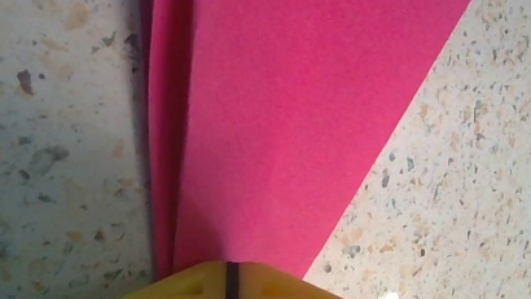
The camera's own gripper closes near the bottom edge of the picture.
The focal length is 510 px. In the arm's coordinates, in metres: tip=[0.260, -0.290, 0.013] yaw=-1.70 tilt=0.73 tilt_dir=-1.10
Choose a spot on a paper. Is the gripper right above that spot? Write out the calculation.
Paper: at (305, 55)
Spot straight below the gripper: (221, 283)
Error right in the picture ≈ 0.019 m
Error up in the picture ≈ 0.044 m
Picture right, in the arm's axes = (cos(yaw), sin(yaw)) = (cos(-1.70), sin(-1.70)) = (-0.129, -0.992)
Picture up, in the arm's axes = (-sin(yaw), cos(yaw)) = (0.992, -0.129)
Move = error right × picture right + error up × picture up = 0.019 × (-0.129, -0.992) + 0.044 × (0.992, -0.129) = (0.041, -0.025) m
Goal = tip + move = (0.260, -0.290) + (0.041, -0.025) = (0.301, -0.315) m
Distance to move = √(0.041² + (-0.025)²) = 0.048 m
Lined up (within 0.02 m)? 0.048 ≥ 0.02, so no
